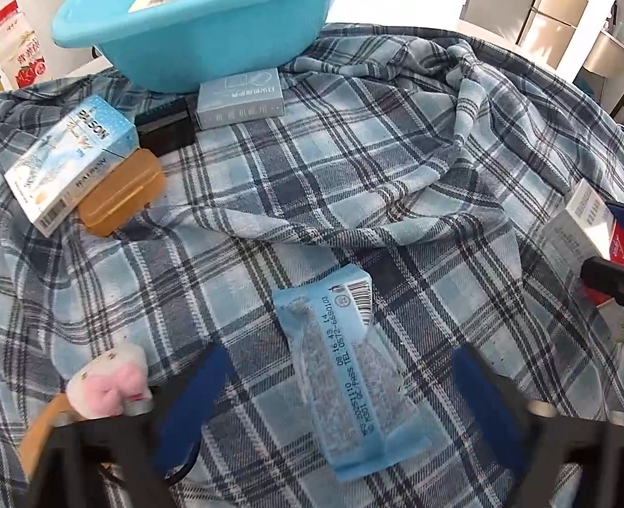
Question: How far off is point (569, 320) from whoever took this picture (mm)? Tell me briefly.
Answer: It's roughly 131 millimeters from the lens.

Question: distance camera point (414, 385)
Answer in mm. Tell me briefly.
Answer: 123 millimeters from the camera.

Question: Which has the lower depth value, point (184, 130) or point (100, 229)? Tell me briefly.
Answer: Point (100, 229) is in front.

Question: Less than 100 millimeters between the lens and point (217, 81)? (Y/N)
Answer: N

Question: Does point (282, 465) or point (139, 230) sit farther from the camera? Tell me briefly.
Answer: Point (139, 230), it's more distant.

